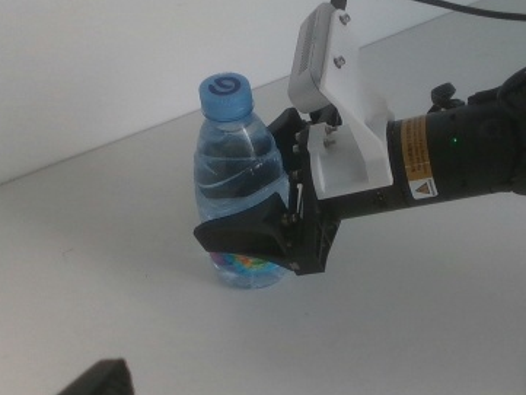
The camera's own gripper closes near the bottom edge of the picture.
- Is the bottle seen at column 239, row 175 beyond where the jaws end up after a 60 cm advance along their pointing direction?
(A) Yes
(B) No
- (B)
- Based on this wrist cam shot, is the bottle seen at column 239, row 175 left of where the TCP is now?
(A) No
(B) Yes
- (B)
